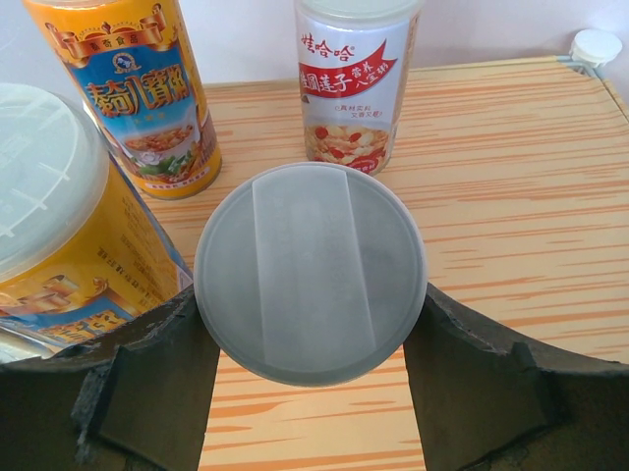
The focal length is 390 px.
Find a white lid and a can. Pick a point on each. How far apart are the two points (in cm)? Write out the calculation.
White lid: pixel (311, 277), depth ≈ 10.6 cm
Can: pixel (355, 44), depth ≈ 18.3 cm
Offset in the image plane ≈ 10.5 cm
Depth offset = 18.3 − 10.6 = 7.7 cm
Distance = √(offset in the image plane² + depth offset²) = √(10.5² + 7.7²) = 13.0 cm
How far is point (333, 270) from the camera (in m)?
0.106
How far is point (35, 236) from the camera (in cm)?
9.5
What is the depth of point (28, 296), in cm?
10.5
